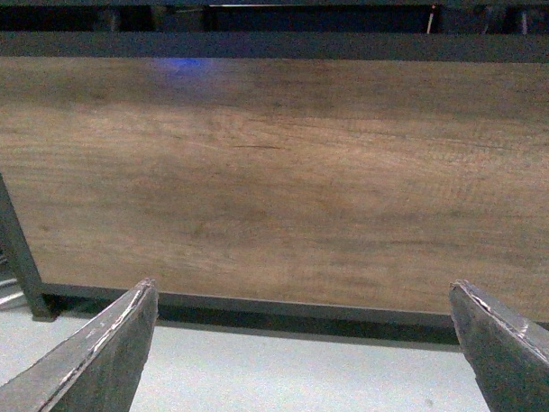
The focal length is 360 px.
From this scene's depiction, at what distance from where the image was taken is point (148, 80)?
463 millimetres

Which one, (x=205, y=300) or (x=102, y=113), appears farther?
(x=205, y=300)

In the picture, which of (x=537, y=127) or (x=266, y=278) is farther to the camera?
(x=266, y=278)

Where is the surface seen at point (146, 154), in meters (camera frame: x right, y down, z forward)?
(-0.184, -0.074, 0.515)

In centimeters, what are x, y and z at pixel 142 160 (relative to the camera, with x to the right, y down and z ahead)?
(-19.1, -6.5, 52.0)

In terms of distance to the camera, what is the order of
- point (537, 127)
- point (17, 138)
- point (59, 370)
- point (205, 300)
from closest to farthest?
point (59, 370) < point (537, 127) < point (17, 138) < point (205, 300)

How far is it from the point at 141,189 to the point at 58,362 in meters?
0.505

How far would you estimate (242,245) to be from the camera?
57.9 cm

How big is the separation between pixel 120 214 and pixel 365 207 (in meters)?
0.381

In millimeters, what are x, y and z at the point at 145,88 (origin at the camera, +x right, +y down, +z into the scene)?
(-169, -153, 469)

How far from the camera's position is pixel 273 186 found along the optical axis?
519mm

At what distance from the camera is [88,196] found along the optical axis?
0.558 metres

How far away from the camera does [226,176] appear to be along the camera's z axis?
520 millimetres

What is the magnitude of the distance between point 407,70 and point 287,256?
0.319 meters

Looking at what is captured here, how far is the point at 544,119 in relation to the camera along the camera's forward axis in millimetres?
438

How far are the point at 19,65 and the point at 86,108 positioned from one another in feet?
0.310

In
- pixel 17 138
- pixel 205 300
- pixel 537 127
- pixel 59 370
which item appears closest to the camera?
pixel 59 370

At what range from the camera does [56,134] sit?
20.10 inches

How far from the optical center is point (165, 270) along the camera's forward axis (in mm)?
622

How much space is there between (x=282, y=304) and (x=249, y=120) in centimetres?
33.5

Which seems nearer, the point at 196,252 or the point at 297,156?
the point at 297,156

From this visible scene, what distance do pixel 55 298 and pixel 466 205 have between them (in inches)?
30.52

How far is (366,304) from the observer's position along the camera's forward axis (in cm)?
62.1
